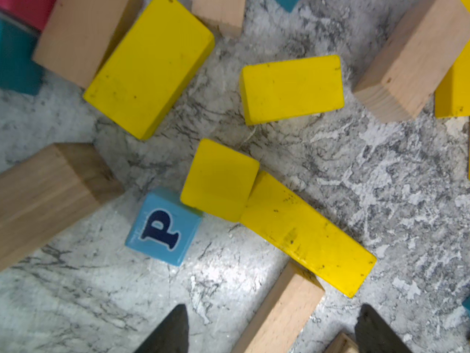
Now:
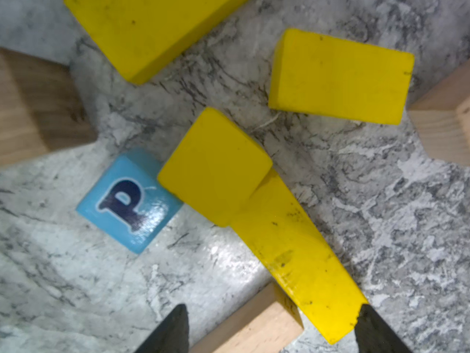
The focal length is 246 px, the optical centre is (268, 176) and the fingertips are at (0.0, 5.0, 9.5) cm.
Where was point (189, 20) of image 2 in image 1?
[173, 83]
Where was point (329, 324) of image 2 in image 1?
[343, 280]
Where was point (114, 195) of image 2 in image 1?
[150, 225]
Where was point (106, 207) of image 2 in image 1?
[147, 235]
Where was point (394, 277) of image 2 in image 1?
[387, 228]
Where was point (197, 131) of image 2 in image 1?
[199, 157]
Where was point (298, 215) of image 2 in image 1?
[292, 198]
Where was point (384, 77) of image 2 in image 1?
[321, 77]
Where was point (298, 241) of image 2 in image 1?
[298, 219]
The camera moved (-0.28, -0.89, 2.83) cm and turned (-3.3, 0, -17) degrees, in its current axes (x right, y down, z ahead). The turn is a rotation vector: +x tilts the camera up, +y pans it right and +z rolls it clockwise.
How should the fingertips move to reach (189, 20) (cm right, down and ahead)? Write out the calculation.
Same point in image 1: (173, 83)
Lens distortion: small, but non-square pixels can throw off triangulation
Depth ≈ 8.5 cm
Right of the camera ≈ -2.7 cm
Down from the camera ≈ -5.1 cm
Offset = (right, down, depth) − fingertips = (-2.7, -5.1, 8.5) − (0.0, 5.0, 9.5) = (-2.7, -10.1, -1.0) cm
Between the fingers? no
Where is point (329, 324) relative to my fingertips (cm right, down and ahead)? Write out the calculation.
Same point in image 1: (343, 280)
Lens distortion: small
Without the rotation = (343, 280) rotated by (3.3, 0, 17) degrees = (310, 281)
Disparity in y = 281 − 324 = -43 px
Pixels from centre = 281 − 176 = 105 px
Depth = (focal length × move down − pixels from centre × move ahead) / disparity = (246 × (-0.89) − 105 × 2.83) / (-43) = (-218.94 − 297.15) / (-43) = -516.09 / (-43) = 12.0 cm
Right of the camera ≈ 2.9 cm
Down from the camera ≈ 6.7 cm
Offset = (right, down, depth) − fingertips = (2.9, 6.7, 12.0) − (0.0, 5.0, 9.5) = (2.9, 1.7, 2.5) cm
Between the fingers? no
